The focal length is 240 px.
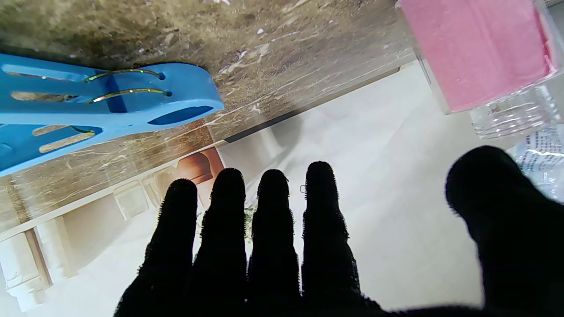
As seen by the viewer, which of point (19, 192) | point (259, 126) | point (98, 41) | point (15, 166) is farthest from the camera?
point (259, 126)

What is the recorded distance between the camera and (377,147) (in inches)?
24.26

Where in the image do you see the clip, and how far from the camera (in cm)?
(102, 105), 12.3 cm

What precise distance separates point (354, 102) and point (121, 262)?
694 mm

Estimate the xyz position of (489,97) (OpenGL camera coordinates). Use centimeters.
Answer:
(14.9, 4.1, -16.4)

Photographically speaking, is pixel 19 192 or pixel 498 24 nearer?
pixel 498 24

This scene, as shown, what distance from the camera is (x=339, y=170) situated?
610 mm

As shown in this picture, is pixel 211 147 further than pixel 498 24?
Yes

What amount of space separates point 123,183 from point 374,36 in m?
0.56

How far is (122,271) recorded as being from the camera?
1.863 feet

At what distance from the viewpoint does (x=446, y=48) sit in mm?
173

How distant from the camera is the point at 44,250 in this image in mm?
558

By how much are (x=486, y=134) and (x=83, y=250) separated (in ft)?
2.49

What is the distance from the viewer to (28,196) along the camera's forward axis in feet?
1.03

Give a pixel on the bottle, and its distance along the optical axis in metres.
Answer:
(478, 49), 0.160 metres

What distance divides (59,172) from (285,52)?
0.29 metres

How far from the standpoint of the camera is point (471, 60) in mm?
164

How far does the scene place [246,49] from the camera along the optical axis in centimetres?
17.7

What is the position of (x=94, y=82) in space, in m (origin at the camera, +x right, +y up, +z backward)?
(-0.093, 0.039, -0.124)
